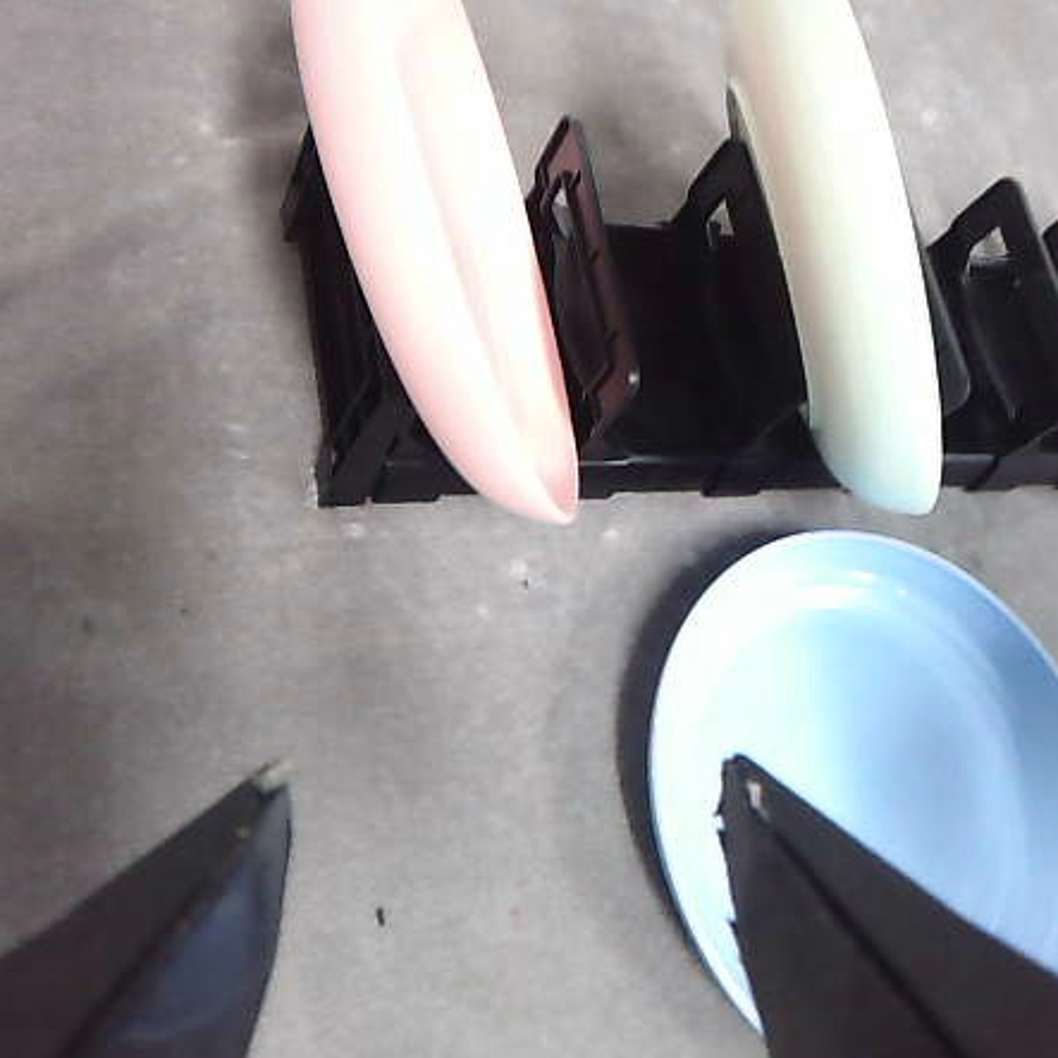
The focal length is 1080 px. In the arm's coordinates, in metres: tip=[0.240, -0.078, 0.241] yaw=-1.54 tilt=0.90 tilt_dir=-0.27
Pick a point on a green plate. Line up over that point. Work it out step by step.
Green plate: pixel (839, 225)
Where the gripper would land: (242, 990)
Error right in the picture ~ 0.118 m
Error up in the picture ~ 0.178 m
Picture right, in the arm's axes = (cos(yaw), sin(yaw)) = (cos(-1.54), sin(-1.54)) = (0.031, -1.000)
Picture up, in the arm's axes = (-sin(yaw), cos(yaw)) = (1.000, 0.031)
Move = error right * picture right + error up * picture up = 0.118 * (0.031, -1.000) + 0.178 * (1.000, 0.031) = (0.182, -0.112) m
New position = tip + move = (0.240, -0.078) + (0.182, -0.112) = (0.422, -0.190) m
Distance to move = sqrt(0.182**2 + (-0.112)**2) = 0.214 m
Already lined up (within 0.02 m)? 0.214 >= 0.02, so no
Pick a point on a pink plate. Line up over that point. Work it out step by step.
Pink plate: pixel (428, 225)
Where the gripper would land: (242, 990)
Error right in the picture ~ 0.003 m
Error up in the picture ~ 0.142 m
Picture right, in the arm's axes = (cos(yaw), sin(yaw)) = (cos(-1.54), sin(-1.54)) = (0.031, -1.000)
Picture up, in the arm's axes = (-sin(yaw), cos(yaw)) = (1.000, 0.031)
Move = error right * picture right + error up * picture up = 0.003 * (0.031, -1.000) + 0.142 * (1.000, 0.031) = (0.142, 0.001) m
New position = tip + move = (0.240, -0.078) + (0.142, 0.001) = (0.382, -0.077) m
Distance to move = sqrt(0.142**2 + 0.001**2) = 0.142 m
Already lined up (within 0.02 m)? 0.142 >= 0.02, so no
